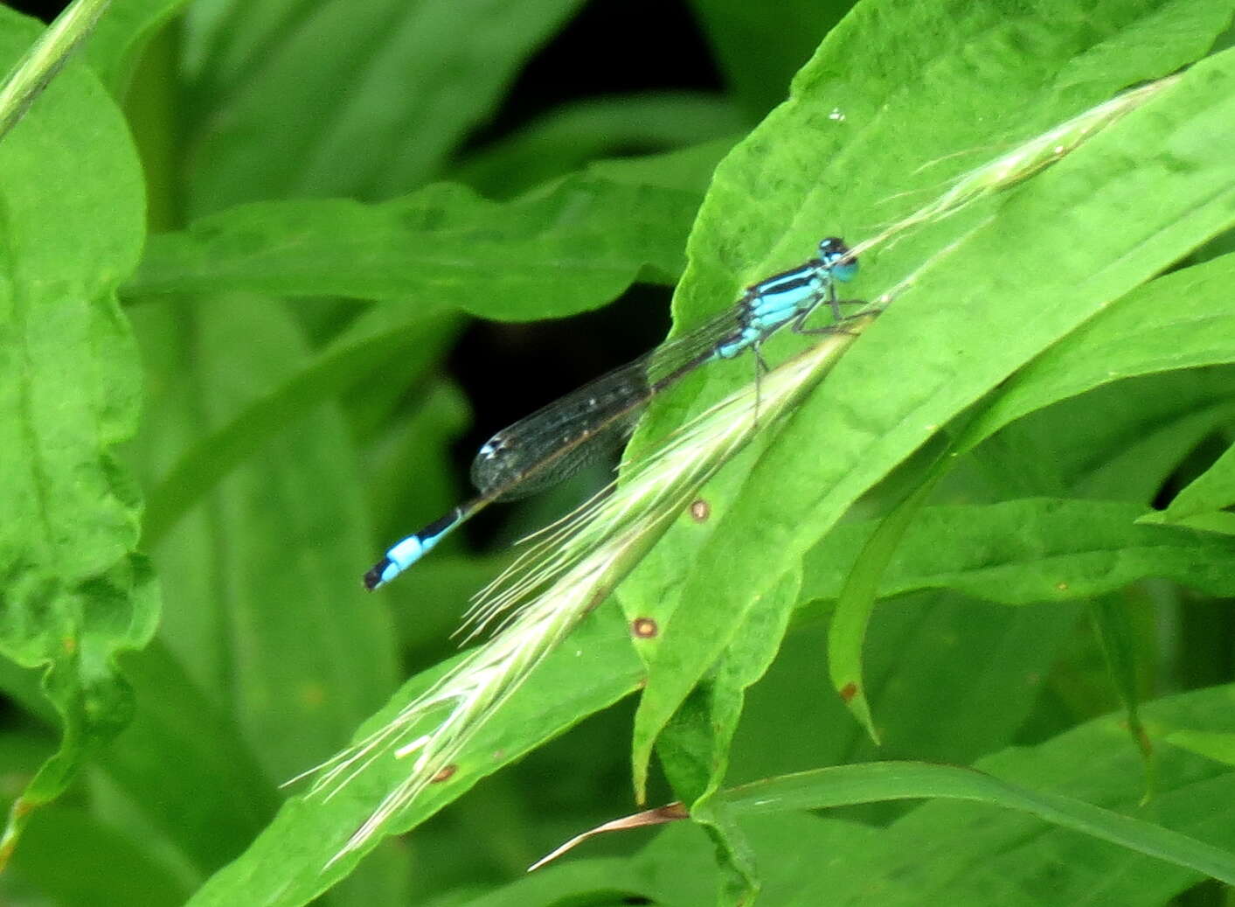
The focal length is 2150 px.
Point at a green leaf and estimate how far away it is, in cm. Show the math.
Position in the image: (436, 250)
Edges: (145, 260), (683, 235)
Span in pixels = √((683 - 145)² + (260 - 235)²) = 539 px
Actual span ≈ 3.0 cm
Depth = focal length · actual span / span in pixels = 2150 · 3.0 / 539 = 12.0 cm
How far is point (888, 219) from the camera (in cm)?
9.2
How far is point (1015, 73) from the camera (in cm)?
9.4
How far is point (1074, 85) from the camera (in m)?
0.094
